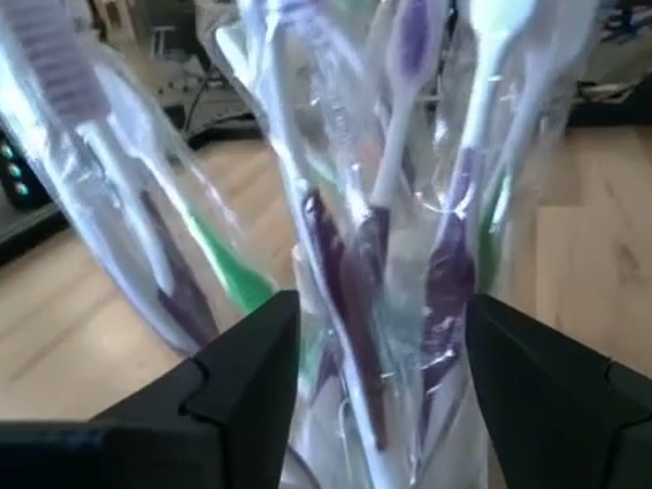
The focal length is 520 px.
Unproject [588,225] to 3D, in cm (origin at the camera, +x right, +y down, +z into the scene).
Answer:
(18.1, -1.3, 35.5)

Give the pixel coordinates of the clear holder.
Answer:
(330, 465)

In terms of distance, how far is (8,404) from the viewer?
0.928 feet

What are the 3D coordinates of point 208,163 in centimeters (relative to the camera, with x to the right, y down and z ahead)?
(-13.7, -9.5, 61.5)

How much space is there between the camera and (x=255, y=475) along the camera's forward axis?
0.240 feet

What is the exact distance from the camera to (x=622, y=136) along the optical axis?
0.50 metres

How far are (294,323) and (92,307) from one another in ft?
1.03

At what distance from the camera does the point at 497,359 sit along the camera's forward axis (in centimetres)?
9.0

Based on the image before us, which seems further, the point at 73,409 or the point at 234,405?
the point at 73,409

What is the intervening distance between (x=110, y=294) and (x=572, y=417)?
36.1 centimetres

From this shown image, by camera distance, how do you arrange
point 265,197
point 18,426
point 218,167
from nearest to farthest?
point 18,426
point 265,197
point 218,167

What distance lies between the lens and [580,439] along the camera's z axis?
0.216 ft

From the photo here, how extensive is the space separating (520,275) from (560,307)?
0.04m

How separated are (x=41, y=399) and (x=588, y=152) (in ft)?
1.54

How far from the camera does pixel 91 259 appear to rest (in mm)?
435

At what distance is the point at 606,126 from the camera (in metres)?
0.53

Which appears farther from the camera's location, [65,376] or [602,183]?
[602,183]

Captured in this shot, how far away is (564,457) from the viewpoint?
70 mm
